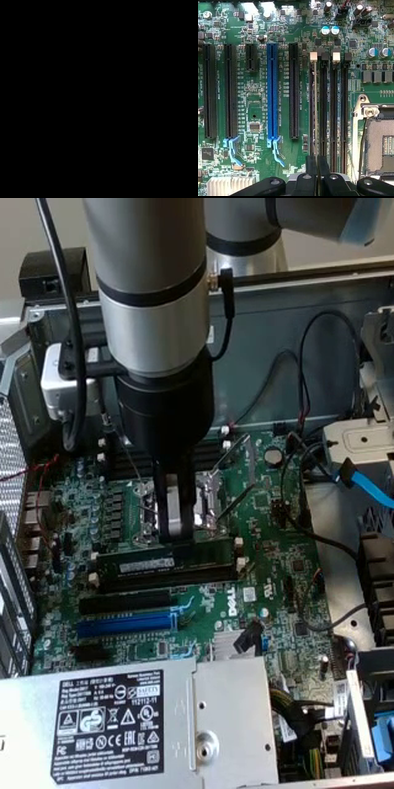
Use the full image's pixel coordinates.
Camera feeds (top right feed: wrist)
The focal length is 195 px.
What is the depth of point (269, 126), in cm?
18.4
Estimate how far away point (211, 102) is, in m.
0.187
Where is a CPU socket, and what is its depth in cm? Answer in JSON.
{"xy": [390, 144], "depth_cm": 19.1}
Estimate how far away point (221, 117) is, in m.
0.191
